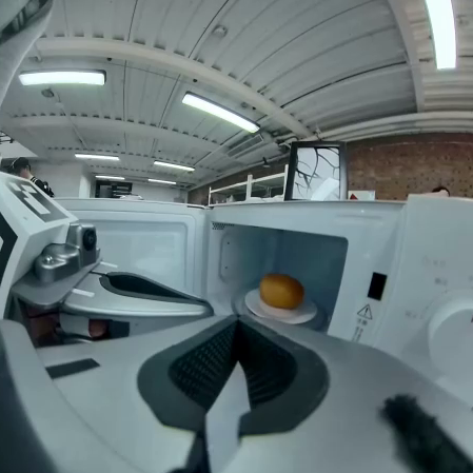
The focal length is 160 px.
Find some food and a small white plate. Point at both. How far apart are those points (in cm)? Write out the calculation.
Food: at (282, 291), depth ≈ 28.9 cm
Small white plate: at (306, 312), depth ≈ 27.9 cm
Offset across the image ≈ 6.4 cm
Depth offset = 28.9 - 27.9 = 1.0 cm
Distance = √(offset across the image² + depth offset²) = √(6.4² + 1.0²) = 6.5 cm
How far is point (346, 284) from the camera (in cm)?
12.5
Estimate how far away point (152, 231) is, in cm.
29.6
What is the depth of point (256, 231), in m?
0.441
